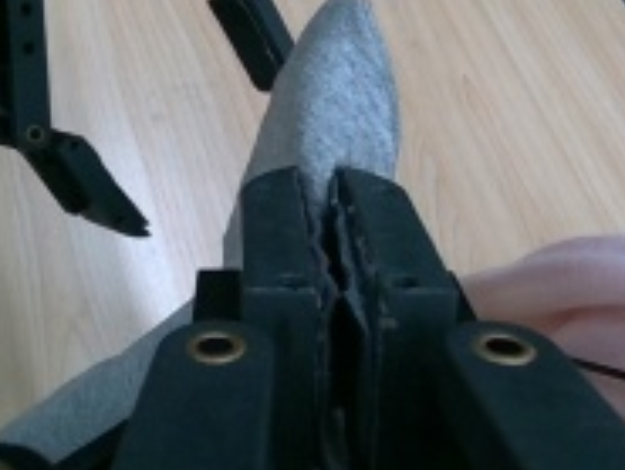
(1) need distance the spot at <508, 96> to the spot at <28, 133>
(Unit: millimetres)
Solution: 385 millimetres
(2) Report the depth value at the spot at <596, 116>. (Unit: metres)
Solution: 0.528 metres
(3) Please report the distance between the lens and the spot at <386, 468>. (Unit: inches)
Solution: 3.2 inches
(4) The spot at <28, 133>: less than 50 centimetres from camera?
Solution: yes
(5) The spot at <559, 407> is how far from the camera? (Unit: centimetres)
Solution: 6.4 centimetres
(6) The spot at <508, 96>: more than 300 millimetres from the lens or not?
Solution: yes
